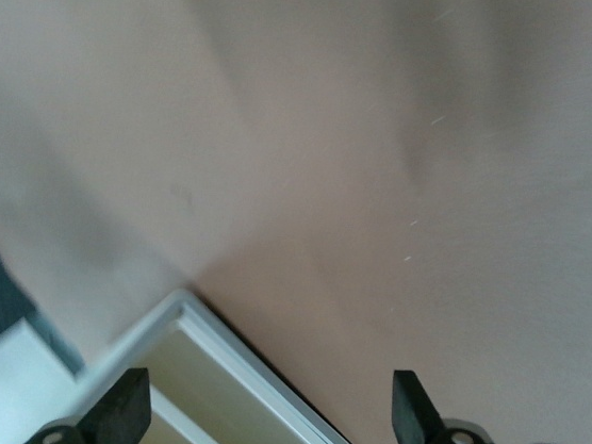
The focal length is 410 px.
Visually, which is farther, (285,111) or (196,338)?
(196,338)

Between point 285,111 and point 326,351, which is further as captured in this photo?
point 326,351

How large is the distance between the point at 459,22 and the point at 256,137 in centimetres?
12.4

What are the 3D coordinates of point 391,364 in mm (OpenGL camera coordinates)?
(71, -106, -303)

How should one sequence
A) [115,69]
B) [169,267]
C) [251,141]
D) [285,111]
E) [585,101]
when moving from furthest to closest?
[169,267], [115,69], [251,141], [285,111], [585,101]

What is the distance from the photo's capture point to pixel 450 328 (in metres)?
0.254

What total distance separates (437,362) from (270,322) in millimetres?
140

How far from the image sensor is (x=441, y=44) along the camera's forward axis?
169mm

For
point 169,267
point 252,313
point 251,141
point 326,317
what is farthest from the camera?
point 169,267

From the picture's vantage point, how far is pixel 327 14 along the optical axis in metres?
0.185

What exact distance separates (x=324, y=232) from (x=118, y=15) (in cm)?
17.7

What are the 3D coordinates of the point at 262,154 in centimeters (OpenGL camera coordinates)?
(-2.0, 4.0, -25.1)

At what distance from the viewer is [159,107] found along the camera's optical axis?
27.1 cm

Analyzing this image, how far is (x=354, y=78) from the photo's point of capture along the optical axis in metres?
0.196

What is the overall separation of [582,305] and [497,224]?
0.060m

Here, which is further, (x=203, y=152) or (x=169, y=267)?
(x=169, y=267)

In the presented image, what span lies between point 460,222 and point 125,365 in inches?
10.60

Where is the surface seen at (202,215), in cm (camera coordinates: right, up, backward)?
(-7.1, 0.5, -31.5)

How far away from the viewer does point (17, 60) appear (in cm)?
32.0

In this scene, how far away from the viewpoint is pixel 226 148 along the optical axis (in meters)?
0.262

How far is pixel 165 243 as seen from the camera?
1.197 feet

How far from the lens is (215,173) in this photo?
28.0cm

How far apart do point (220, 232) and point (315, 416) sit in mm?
213
